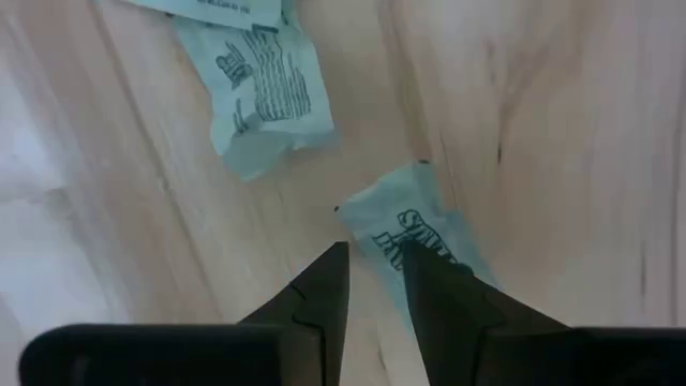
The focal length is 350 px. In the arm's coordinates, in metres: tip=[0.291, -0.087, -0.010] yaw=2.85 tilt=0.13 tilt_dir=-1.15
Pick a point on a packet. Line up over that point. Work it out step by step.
Packet: pixel (399, 228)
Spot straight below the gripper: (377, 244)
Gap right in the picture ~ 0.007 m
Gap up in the picture ~ 0.006 m
Picture right, in the arm's axes = (cos(yaw), sin(yaw)) = (cos(2.85), sin(2.85)) = (-0.958, 0.287)
Picture up, in the arm's axes = (-sin(yaw), cos(yaw)) = (-0.287, -0.958)
Move = gap right * picture right + gap up * picture up = 0.007 * (-0.958, 0.287) + 0.006 * (-0.287, -0.958) = (-0.008, -0.004) m
Target = tip + move = (0.291, -0.087) + (-0.008, -0.004) = (0.283, -0.091) m
Length of the move = sqrt((-0.008)**2 + (-0.004)**2) = 0.009 m
Lined up already (within 0.02 m)? 0.009 < 0.02, so yes
